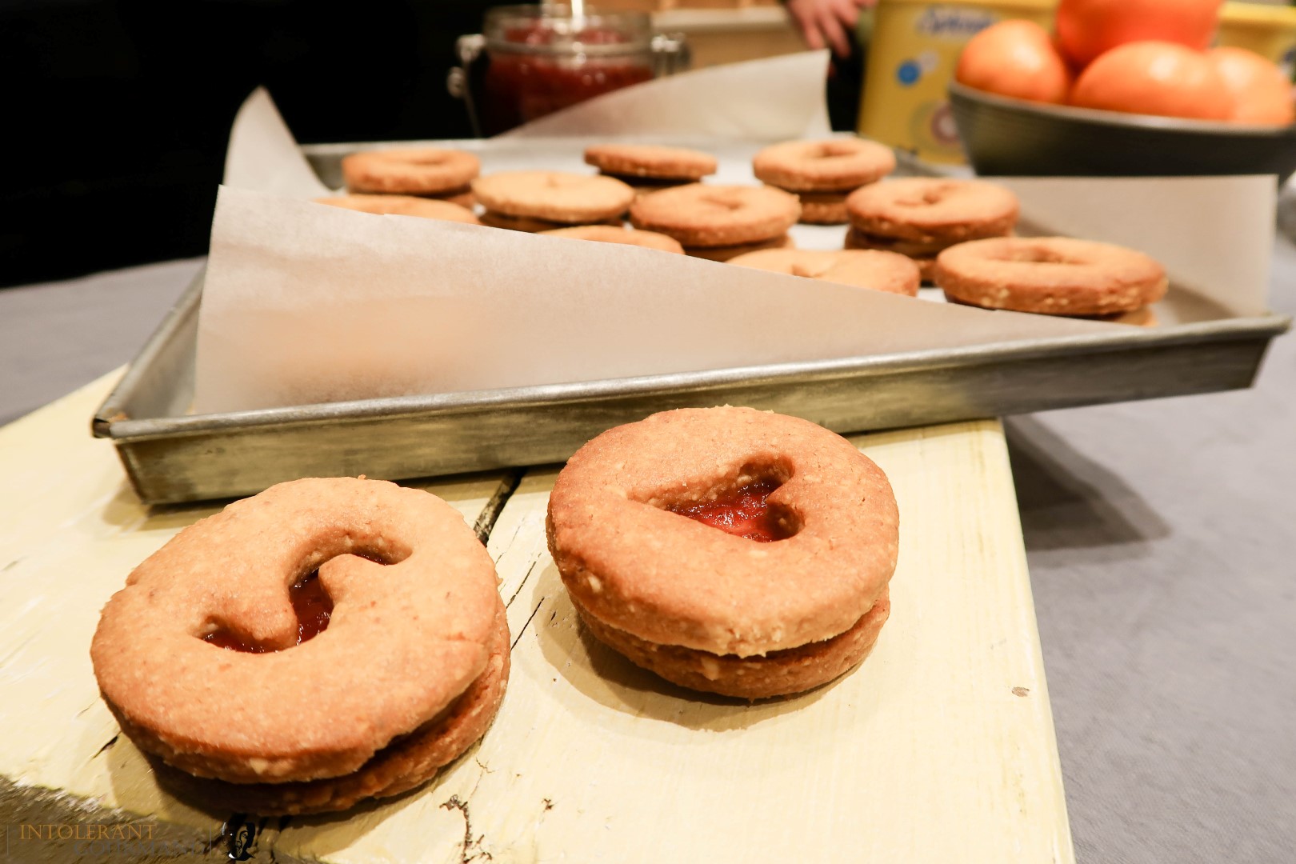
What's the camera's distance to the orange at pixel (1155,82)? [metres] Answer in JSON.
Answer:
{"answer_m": 0.402}
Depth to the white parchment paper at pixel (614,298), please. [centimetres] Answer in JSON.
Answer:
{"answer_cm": 28.1}
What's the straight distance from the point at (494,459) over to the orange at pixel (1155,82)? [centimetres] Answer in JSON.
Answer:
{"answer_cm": 31.4}
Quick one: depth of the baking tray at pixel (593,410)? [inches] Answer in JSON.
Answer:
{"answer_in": 10.6}
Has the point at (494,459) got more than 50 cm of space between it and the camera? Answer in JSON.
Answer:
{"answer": false}
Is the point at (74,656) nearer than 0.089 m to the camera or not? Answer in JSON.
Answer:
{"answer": false}
